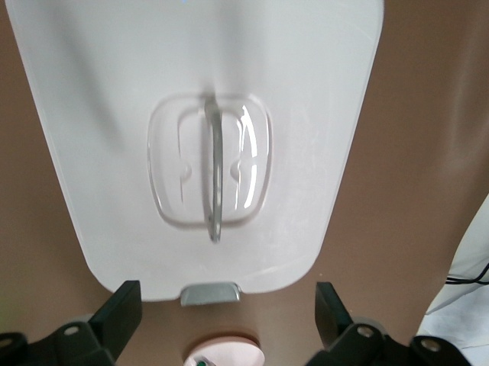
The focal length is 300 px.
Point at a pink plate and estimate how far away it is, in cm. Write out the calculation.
Pixel: (227, 351)
Edge pixels: (192, 351), (261, 351)
Apparent span = 261 - 192 = 69 px
Actual span ≈ 15.4 cm
Distance from the camera = focal length * actual span / apparent span = 300 * 15.4 / 69 = 67.0 cm
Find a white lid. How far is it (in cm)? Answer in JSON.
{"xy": [100, 114], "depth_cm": 20.3}
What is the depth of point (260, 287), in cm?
33.0
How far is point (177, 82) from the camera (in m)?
0.200
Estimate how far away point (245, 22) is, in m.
0.186
